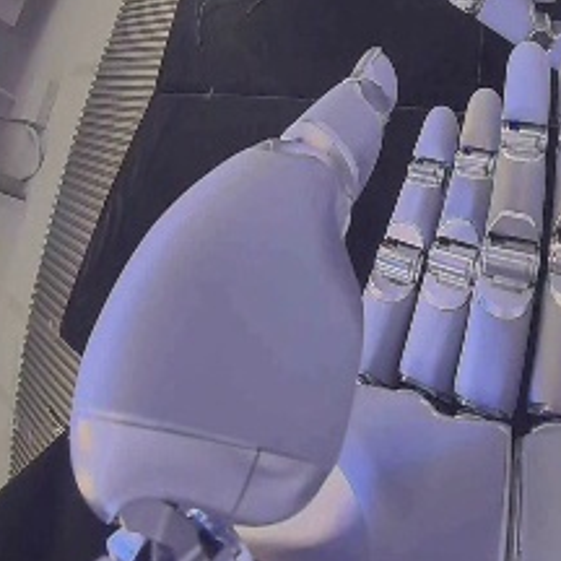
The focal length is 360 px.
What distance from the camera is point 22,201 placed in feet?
4.937

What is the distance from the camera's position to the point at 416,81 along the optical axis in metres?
0.675

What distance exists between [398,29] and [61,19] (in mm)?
1848

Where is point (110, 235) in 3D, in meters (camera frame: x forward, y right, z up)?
(1.106, -0.570, 0.101)

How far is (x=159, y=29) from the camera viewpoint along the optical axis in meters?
1.150

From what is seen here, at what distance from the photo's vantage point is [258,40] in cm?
88.5

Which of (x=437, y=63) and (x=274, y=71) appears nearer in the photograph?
(x=437, y=63)

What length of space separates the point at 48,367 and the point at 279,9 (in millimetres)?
1397

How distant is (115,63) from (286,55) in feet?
2.846

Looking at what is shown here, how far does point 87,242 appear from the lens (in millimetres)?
1235

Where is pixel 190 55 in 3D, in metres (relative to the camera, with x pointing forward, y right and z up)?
(1.011, -0.305, 0.565)

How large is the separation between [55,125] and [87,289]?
784 mm

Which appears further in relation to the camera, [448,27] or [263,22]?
[263,22]

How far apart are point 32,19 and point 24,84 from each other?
0.379m

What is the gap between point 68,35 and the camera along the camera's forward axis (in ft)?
4.807

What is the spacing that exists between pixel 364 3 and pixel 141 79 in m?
0.861

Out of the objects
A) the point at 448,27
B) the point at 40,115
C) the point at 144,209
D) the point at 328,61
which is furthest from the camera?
the point at 40,115

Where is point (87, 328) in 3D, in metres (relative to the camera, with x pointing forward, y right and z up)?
(1.098, -0.644, -0.150)

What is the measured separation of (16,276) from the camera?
4.835 ft

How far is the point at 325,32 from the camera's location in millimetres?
785

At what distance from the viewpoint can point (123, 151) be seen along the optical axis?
117.6cm

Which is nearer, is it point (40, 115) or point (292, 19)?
point (292, 19)

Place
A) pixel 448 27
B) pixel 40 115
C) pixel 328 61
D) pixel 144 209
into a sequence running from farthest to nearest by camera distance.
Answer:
pixel 40 115, pixel 144 209, pixel 328 61, pixel 448 27
